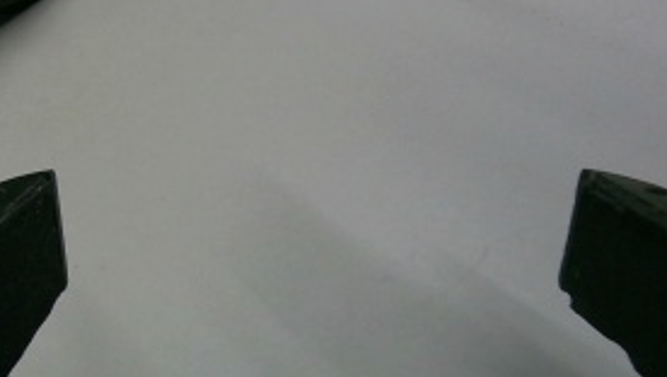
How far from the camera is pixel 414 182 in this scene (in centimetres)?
15.4

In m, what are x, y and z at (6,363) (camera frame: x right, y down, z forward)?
(-0.047, 0.025, 0.071)

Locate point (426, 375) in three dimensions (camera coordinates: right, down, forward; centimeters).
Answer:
(2.0, 4.2, 12.6)

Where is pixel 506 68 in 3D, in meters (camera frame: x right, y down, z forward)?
(0.054, -0.038, 0.171)

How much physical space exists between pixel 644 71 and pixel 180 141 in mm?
144

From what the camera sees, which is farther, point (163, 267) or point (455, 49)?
point (455, 49)

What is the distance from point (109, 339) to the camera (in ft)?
0.459

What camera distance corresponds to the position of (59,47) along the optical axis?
216mm

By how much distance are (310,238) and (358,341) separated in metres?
0.031

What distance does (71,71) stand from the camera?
0.673ft

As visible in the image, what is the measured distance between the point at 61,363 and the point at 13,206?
0.082 m

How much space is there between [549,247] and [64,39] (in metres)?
0.208

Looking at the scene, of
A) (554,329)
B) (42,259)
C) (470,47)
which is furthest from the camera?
(470,47)

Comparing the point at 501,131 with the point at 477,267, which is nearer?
the point at 477,267

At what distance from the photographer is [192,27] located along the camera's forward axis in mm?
208

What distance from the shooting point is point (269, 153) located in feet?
0.547

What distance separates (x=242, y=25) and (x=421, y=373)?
0.469 feet

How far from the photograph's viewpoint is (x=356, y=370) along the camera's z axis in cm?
12.8

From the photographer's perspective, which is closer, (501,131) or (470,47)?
(501,131)

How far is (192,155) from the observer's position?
0.560 ft

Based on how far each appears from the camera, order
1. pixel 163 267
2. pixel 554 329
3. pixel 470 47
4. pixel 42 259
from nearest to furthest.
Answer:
pixel 42 259 → pixel 554 329 → pixel 163 267 → pixel 470 47

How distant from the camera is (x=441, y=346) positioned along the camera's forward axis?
0.129 m

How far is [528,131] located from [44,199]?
12.8 centimetres
